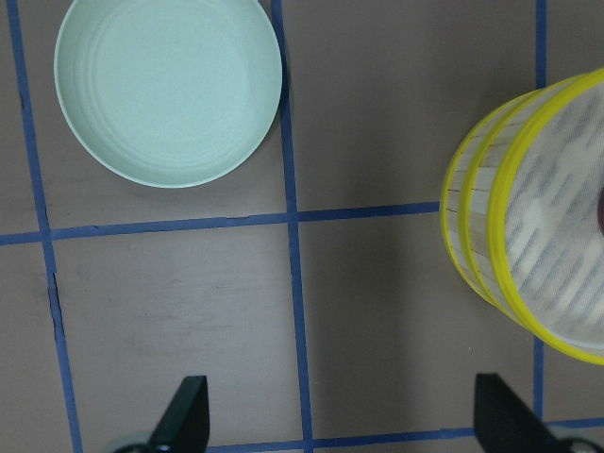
Distance (the spot at (467,119), the empty pale green plate at (171,90)) (meters): 0.281
measured depth of the spot at (467,119) (meters): 0.415
camera range to the empty pale green plate at (171,90) (meters): 0.408
the spot at (294,58) distance from viewpoint (meters): 0.407
distance from the spot at (116,377) to the spot at (294,58) (meters): 0.364
the spot at (421,100) range from camera (meters): 0.412
the spot at (24,90) camera distance (meters): 0.410
estimated depth of the spot at (95,295) (meters): 0.436
